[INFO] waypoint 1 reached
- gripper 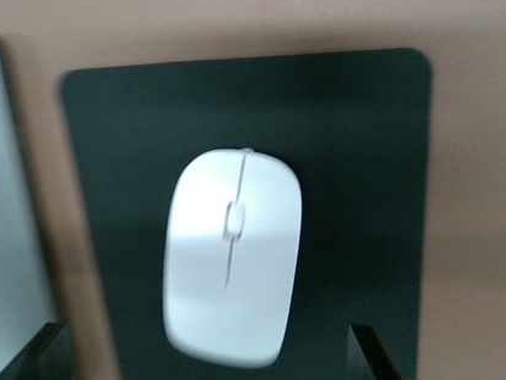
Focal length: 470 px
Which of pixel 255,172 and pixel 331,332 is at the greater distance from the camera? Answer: pixel 331,332
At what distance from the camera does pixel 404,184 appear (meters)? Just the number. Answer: 0.212
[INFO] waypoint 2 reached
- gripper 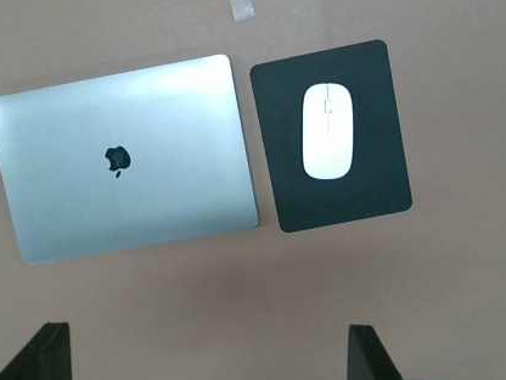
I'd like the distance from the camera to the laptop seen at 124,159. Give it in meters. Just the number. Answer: 0.562
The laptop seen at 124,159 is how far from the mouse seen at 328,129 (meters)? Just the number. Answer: 0.247
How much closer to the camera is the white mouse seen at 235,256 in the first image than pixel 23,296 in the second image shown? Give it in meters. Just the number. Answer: 0.389
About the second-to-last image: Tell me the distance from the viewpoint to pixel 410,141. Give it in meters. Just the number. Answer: 0.203
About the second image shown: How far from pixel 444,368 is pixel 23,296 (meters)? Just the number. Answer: 0.547
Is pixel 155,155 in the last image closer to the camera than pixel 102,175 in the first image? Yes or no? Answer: No
